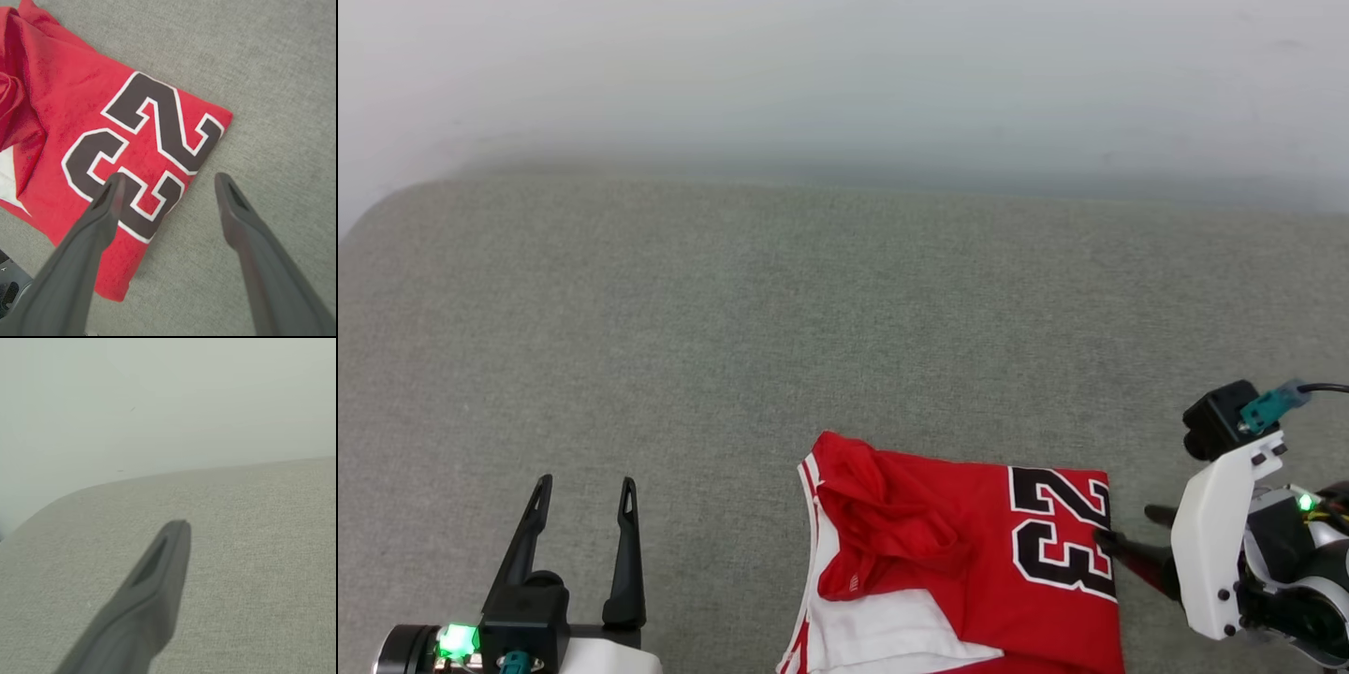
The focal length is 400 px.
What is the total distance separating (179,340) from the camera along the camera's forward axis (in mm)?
639

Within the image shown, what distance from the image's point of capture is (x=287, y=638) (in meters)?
0.235

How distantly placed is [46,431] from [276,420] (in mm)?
438

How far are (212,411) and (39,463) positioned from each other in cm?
38.1

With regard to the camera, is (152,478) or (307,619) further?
(152,478)

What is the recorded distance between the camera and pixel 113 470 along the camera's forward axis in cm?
82.1

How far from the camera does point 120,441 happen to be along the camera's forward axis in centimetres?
78.1

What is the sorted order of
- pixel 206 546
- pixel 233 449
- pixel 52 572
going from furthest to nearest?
pixel 233 449 → pixel 52 572 → pixel 206 546

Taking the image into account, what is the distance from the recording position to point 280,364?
0.598 meters

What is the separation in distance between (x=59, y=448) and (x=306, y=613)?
682 millimetres

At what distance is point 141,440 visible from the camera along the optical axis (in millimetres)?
765

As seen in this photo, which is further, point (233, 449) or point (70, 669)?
point (233, 449)

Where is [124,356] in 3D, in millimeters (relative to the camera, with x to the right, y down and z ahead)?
(-68, -247, 687)

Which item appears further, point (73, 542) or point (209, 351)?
point (209, 351)

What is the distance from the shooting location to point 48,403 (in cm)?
78.9

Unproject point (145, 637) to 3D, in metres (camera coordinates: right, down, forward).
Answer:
(-0.004, 0.027, 0.084)

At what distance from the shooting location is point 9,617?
361 millimetres

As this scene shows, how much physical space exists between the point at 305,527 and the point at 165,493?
199 mm

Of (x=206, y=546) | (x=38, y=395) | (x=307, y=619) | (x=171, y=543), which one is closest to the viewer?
(x=171, y=543)

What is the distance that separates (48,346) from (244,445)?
1.192 feet

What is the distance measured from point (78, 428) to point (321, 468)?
506 millimetres

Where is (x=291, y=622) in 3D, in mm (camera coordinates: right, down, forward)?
(78, 76, 243)

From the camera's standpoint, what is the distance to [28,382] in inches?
30.68
